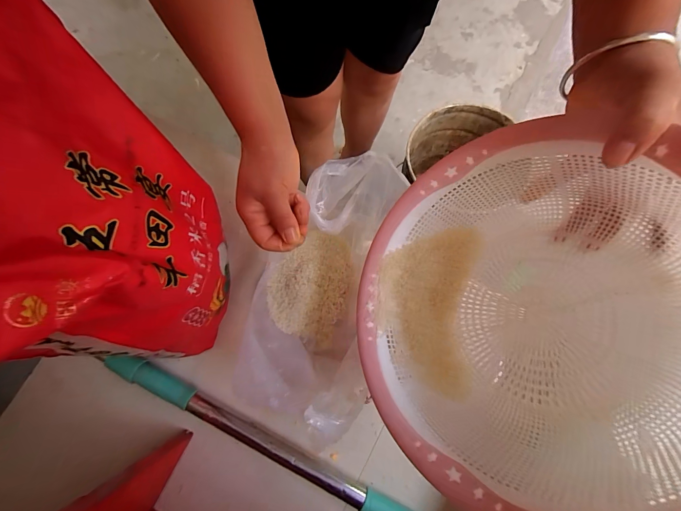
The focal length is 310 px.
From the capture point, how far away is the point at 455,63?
1210mm

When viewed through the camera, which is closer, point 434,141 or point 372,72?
point 372,72

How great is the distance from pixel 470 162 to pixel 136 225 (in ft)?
0.930

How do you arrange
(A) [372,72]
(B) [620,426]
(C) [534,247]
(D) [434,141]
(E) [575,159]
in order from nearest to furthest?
(B) [620,426] < (E) [575,159] < (C) [534,247] < (A) [372,72] < (D) [434,141]

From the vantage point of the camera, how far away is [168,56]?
1384mm

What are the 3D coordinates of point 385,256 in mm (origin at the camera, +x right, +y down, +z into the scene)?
(48, 1, 336)

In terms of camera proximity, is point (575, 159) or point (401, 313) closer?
point (575, 159)

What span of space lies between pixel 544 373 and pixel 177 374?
1.444ft

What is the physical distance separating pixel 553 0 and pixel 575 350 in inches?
70.29

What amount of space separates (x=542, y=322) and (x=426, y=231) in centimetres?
13.9

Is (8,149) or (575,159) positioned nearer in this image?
(8,149)

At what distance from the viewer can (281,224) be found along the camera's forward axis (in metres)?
0.316

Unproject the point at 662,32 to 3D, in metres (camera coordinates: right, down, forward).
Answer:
(0.223, -0.154, 0.217)

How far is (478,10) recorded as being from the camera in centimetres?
125.3

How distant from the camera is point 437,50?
1216 mm

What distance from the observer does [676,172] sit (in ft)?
0.624

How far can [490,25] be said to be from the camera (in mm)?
1255

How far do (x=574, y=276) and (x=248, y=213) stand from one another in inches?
12.31

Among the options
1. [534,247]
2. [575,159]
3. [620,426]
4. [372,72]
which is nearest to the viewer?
[620,426]

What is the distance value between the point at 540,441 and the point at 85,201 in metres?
0.393

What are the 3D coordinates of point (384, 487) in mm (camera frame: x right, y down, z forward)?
(58, 303, 408)

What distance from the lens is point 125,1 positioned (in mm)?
1491

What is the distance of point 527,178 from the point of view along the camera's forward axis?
0.303m
